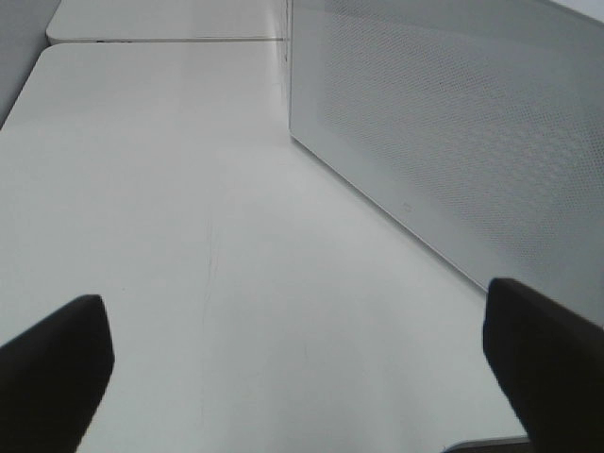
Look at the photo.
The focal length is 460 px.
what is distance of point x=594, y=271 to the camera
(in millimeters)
Its depth is about 319 millimeters.
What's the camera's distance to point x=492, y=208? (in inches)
Around 14.4 inches.
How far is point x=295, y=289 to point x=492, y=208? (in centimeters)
Close to 18.0 centimeters.
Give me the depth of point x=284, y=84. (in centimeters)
I'd say 63.7 centimeters.
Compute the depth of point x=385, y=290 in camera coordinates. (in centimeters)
Around 42.3 centimeters.
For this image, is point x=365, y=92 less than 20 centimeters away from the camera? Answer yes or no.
no
